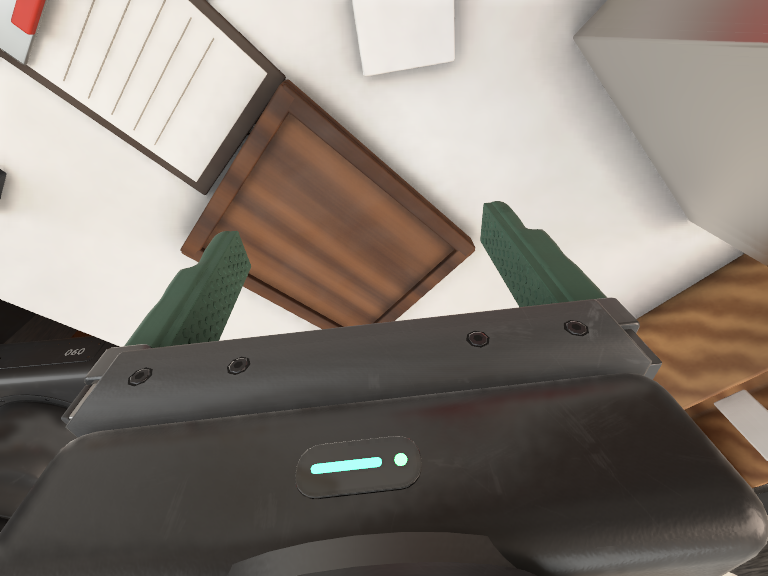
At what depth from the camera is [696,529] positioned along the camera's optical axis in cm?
4.4

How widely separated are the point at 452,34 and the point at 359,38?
72 millimetres

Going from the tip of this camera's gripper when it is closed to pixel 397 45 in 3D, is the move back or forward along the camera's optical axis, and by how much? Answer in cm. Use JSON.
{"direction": "forward", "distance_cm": 10.7}

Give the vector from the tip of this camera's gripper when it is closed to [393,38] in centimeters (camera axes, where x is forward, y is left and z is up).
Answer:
(10.4, -1.7, 16.8)

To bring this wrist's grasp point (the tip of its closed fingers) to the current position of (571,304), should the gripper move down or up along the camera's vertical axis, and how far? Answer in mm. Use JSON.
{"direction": "down", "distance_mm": 28}

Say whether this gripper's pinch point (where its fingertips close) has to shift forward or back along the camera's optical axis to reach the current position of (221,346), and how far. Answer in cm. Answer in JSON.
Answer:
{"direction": "back", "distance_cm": 8.4}

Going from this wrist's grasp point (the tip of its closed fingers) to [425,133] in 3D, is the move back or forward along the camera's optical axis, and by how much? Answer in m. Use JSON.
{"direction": "forward", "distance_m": 0.161}

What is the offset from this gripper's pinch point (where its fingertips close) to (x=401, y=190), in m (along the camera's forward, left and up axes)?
(0.165, -0.026, 0.068)

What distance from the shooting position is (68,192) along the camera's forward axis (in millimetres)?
337

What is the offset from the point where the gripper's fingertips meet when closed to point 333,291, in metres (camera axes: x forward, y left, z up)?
(0.243, 0.050, -0.029)

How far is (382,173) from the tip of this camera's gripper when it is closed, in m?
0.17

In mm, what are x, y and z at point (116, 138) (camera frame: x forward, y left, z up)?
(311, 241, 135)

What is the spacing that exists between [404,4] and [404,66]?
3.9 cm

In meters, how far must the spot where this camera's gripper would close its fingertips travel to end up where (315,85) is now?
0.20

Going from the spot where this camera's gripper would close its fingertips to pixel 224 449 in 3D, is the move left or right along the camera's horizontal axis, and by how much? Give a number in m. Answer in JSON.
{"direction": "left", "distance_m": 0.017}

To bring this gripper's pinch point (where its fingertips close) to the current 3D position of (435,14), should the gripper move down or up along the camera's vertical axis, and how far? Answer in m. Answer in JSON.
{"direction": "up", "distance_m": 0.180}

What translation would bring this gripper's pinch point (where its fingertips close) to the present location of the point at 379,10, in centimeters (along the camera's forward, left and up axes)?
(9.4, -0.6, 18.1)

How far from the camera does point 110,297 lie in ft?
1.36

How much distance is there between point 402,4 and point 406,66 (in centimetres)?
3.9

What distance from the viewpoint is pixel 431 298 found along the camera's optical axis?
44.4 centimetres
